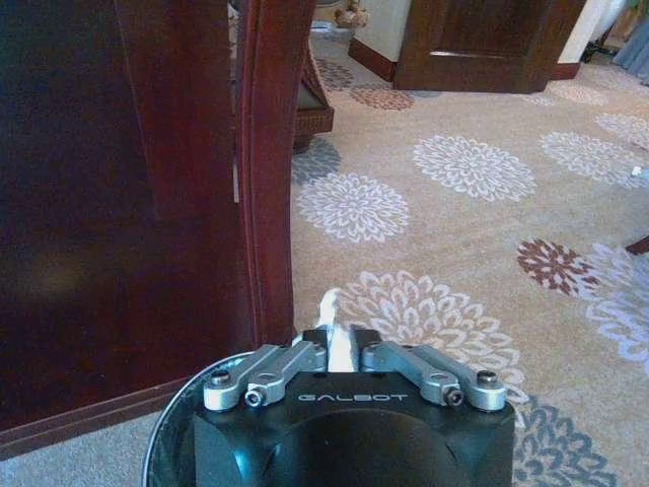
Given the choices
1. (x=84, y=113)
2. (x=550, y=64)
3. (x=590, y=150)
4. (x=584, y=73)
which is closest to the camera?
(x=84, y=113)

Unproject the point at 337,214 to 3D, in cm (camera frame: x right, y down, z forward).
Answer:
(4.7, -8.8, 111.2)

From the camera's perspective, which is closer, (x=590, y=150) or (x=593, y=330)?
(x=593, y=330)

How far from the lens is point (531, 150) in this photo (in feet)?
5.180

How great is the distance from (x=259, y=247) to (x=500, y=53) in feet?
6.187

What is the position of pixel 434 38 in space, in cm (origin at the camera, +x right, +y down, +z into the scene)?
(51.8, -94.5, 178.9)

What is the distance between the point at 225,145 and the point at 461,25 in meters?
1.473

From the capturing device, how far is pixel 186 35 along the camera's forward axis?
679mm

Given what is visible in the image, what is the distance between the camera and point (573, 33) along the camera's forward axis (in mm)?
2177

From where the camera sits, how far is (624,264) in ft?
3.603

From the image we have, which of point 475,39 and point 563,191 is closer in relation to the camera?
point 563,191

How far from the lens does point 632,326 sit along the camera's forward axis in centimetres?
92.9

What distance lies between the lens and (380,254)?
3.316 ft

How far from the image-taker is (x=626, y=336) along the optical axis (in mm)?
901

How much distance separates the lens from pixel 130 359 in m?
0.640

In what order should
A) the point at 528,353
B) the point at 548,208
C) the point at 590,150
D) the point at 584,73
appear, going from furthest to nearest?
the point at 584,73 → the point at 590,150 → the point at 548,208 → the point at 528,353

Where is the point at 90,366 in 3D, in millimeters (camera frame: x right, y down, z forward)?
(-364, 191, 625)

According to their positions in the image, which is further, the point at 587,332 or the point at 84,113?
the point at 587,332

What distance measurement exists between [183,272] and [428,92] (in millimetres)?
1585

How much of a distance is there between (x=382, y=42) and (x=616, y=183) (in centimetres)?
121.5

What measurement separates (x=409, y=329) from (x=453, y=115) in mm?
1237

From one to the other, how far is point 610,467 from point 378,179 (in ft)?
2.959

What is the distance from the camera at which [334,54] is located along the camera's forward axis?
2191mm
